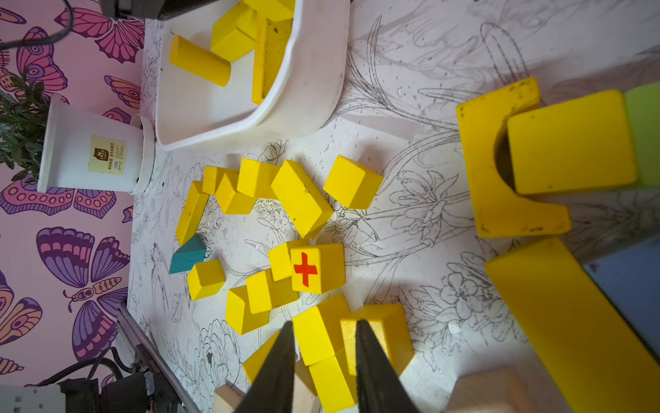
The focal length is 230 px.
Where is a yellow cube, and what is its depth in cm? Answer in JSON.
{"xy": [351, 185], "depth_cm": 14.6}
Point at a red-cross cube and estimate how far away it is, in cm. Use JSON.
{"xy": [319, 271], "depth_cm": 15.4}
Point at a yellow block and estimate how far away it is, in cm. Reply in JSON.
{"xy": [551, 283], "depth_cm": 9.5}
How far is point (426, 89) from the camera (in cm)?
14.5
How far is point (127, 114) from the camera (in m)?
0.618
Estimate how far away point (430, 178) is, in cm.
14.1
